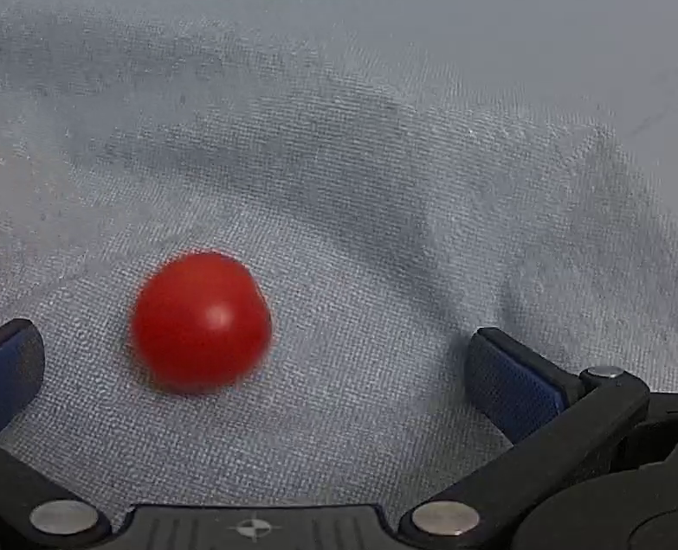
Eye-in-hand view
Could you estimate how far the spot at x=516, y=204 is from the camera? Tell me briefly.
Estimated at 16.8 cm.
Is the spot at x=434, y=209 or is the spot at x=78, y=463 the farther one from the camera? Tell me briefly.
I'd go with the spot at x=434, y=209.
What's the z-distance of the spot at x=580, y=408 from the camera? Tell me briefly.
The depth is 8.4 cm.
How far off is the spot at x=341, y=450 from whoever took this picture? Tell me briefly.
Approximately 12.8 cm.
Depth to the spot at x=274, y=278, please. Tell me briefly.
Estimated at 15.0 cm.
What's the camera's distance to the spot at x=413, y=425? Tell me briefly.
Its depth is about 13.2 cm.
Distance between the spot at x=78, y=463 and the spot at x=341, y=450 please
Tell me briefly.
~5.3 cm
